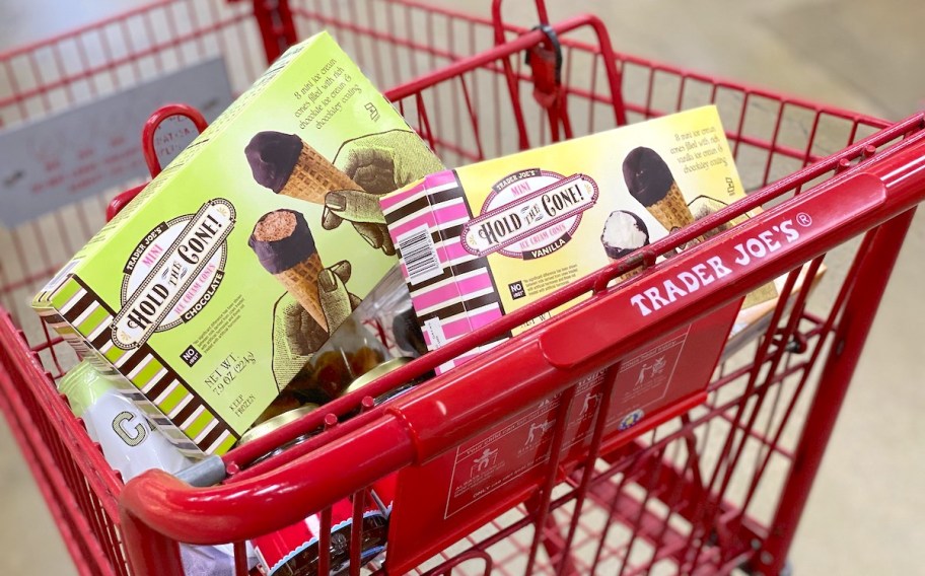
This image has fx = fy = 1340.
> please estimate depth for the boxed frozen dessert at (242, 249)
60 centimeters.
